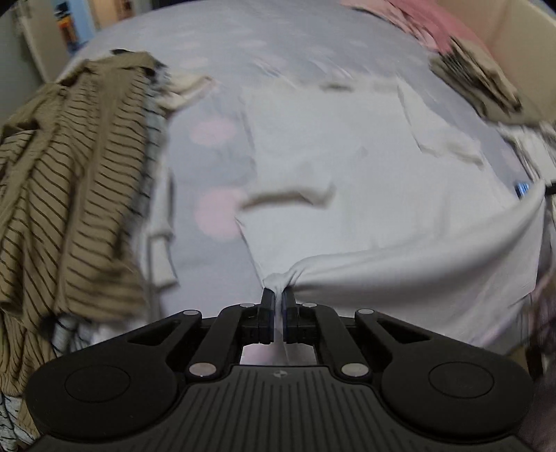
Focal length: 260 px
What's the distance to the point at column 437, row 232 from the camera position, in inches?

11.9 inches

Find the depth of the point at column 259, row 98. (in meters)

0.414 meters

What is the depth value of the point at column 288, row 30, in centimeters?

63.7 centimeters

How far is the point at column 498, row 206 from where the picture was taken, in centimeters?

34.1 centimeters

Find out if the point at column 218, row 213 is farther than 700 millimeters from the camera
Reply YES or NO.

NO

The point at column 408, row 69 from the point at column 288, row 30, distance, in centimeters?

38.6 centimeters

